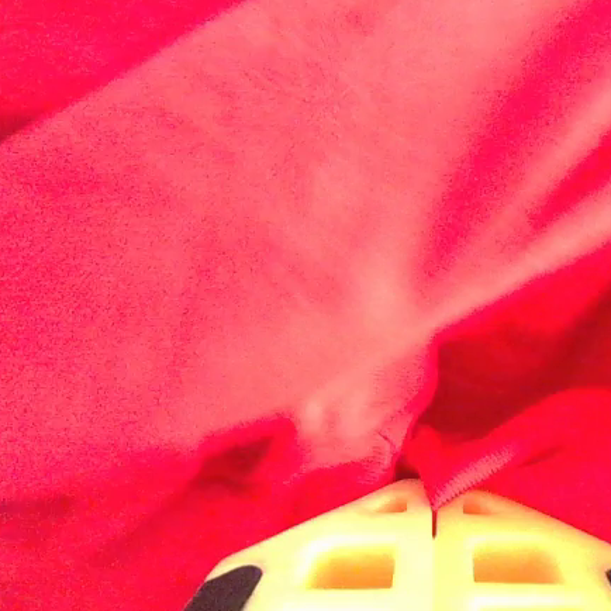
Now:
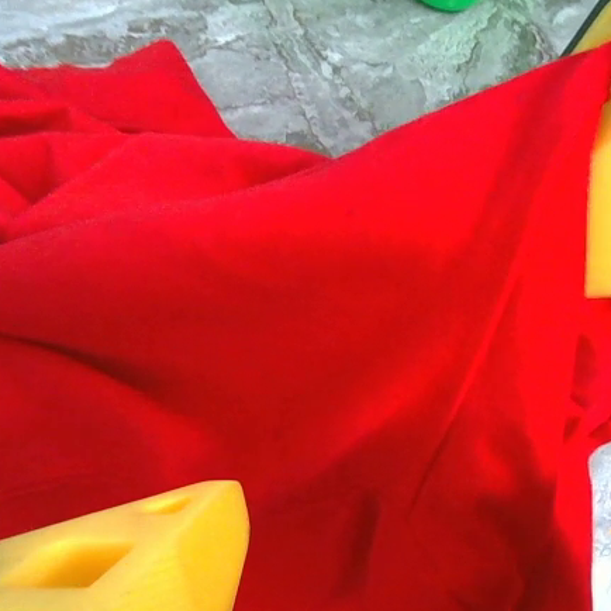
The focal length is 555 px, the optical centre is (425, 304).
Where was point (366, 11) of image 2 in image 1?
out of view
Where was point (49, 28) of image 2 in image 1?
out of view
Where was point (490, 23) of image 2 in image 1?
out of view
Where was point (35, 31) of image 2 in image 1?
out of view
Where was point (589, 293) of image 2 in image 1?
moved
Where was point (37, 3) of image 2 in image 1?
out of view
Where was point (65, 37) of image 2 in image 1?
out of view
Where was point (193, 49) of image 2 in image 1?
out of view
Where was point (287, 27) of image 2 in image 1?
out of view
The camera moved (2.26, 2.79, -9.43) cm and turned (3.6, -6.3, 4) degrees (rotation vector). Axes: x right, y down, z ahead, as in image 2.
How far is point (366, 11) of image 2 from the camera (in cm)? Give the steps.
Match in image 1: out of view, so can't triangulate
Depth ≈ 42.2 cm
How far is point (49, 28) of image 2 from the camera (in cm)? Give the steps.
Match in image 1: out of view, so can't triangulate
Depth ≈ 33.3 cm
